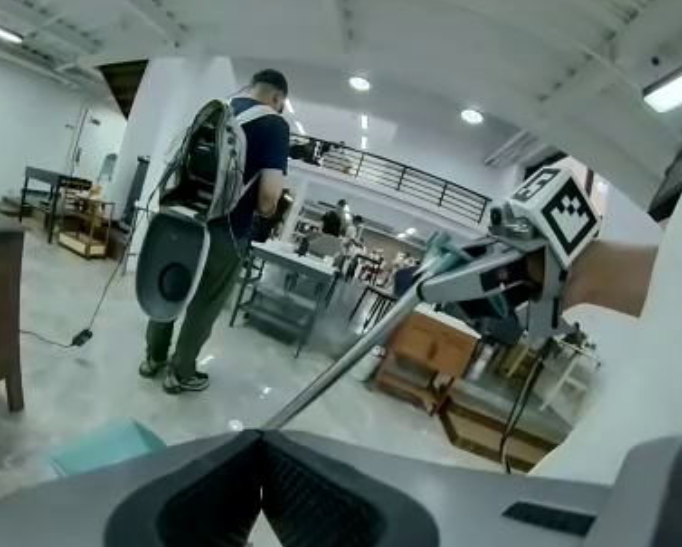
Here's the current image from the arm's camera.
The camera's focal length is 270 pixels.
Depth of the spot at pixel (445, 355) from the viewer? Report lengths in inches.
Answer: 85.5 inches
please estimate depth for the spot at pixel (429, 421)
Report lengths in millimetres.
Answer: 2113 millimetres
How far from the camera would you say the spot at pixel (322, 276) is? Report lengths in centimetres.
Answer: 225.7 centimetres
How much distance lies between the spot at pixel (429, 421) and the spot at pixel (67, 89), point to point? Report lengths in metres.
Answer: 7.290 metres
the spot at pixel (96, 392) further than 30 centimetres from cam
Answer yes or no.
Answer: Yes
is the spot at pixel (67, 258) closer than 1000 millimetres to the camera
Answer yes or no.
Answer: No
